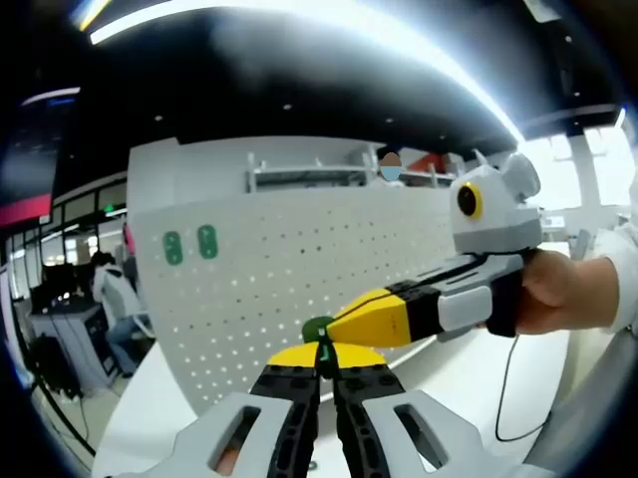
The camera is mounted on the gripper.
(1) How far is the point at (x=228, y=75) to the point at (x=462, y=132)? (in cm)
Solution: 407.8 centimetres
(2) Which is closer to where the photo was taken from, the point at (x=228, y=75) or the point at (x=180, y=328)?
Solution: The point at (x=180, y=328)
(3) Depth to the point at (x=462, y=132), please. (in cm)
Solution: 309.3 centimetres
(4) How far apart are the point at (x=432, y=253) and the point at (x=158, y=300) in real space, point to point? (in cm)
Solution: 51.7 centimetres
